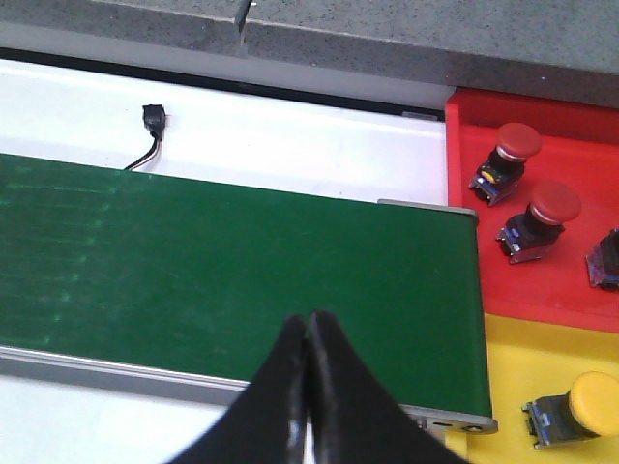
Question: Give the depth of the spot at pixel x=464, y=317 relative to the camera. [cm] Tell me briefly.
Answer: Somewhere near 32.2 cm.

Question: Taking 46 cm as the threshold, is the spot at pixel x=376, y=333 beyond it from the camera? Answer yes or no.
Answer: no

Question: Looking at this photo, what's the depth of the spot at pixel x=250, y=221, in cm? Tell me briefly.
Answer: 35.6 cm, roughly.

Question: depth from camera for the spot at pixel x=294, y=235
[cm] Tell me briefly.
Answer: Estimated at 35.1 cm.

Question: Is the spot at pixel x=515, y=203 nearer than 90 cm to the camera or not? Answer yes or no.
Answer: yes

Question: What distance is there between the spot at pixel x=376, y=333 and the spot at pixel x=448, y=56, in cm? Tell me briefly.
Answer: Around 27.6 cm, point to point.

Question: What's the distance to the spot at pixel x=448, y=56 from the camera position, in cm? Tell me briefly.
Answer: I'd estimate 44.6 cm.

